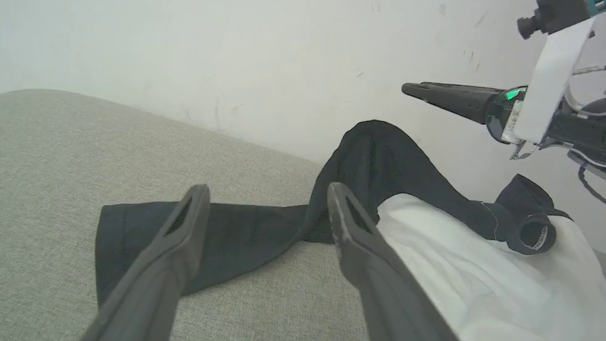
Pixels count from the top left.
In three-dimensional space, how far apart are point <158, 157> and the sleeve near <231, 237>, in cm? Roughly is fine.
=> 16 centimetres
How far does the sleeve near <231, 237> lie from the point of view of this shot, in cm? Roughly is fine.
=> 24 centimetres
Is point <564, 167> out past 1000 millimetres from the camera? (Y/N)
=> N
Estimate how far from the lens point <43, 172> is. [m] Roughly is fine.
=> 0.26 metres
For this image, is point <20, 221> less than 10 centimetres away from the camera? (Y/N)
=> N
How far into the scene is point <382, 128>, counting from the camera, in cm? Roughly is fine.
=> 34 centimetres
